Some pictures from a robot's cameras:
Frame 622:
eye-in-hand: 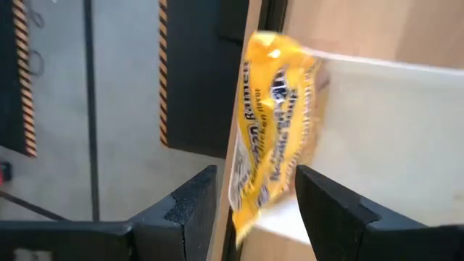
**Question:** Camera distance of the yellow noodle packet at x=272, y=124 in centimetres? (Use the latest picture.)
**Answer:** approximately 14.3 cm

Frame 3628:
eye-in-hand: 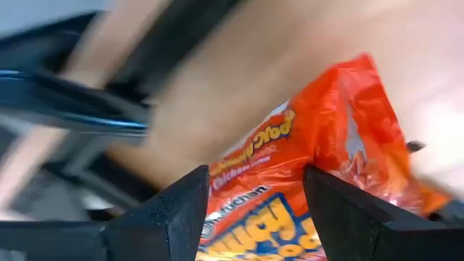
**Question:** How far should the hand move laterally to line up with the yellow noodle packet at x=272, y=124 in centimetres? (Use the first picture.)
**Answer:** 1.3 cm to the right

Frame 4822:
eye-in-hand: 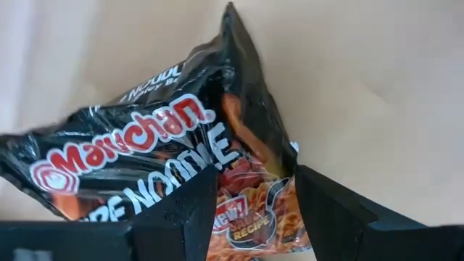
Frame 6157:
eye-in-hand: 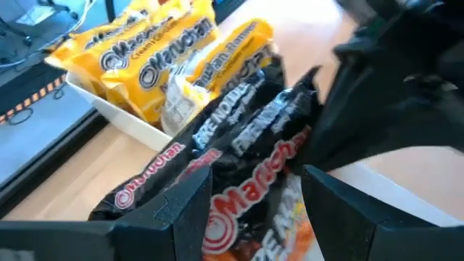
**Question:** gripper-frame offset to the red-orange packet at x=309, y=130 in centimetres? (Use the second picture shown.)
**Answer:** 2.1 cm to the right, 2.3 cm up and 0.4 cm back

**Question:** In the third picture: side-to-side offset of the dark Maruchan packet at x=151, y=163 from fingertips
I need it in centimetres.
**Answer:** 4.5 cm to the left

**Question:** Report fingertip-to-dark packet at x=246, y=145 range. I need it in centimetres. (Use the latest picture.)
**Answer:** approximately 1.9 cm

